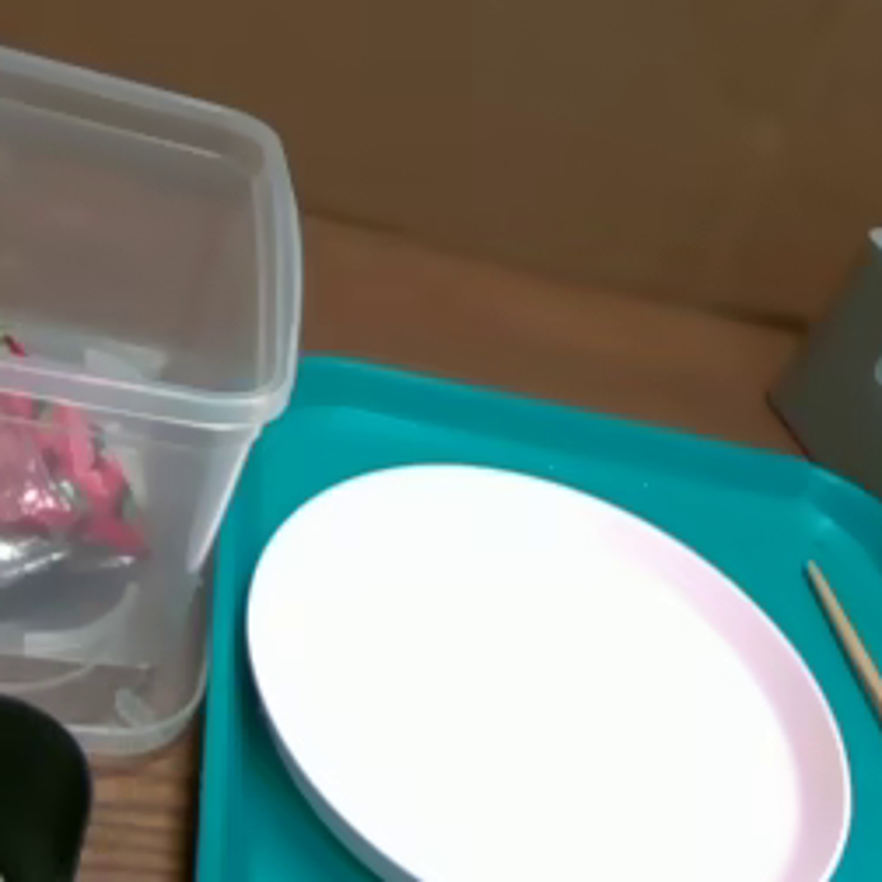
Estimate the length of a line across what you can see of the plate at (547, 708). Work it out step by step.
Physical span ≈ 18.3 cm
Edge pixels: (252, 574), (834, 865)
Span in pixels = sqrt((834 - 252)^2 + (865 - 574)^2) = 651 px
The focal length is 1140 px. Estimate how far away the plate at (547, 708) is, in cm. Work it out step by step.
Depth = focal length * physical span / span in pixels = 1140 * 18.3 / 651 = 32.0 cm
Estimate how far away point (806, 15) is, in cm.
60.5
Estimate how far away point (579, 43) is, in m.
0.590
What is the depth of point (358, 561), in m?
0.363
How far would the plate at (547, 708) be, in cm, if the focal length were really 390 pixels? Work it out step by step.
Depth = focal length * physical span / span in pixels = 390 * 18.3 / 651 = 11.0 cm
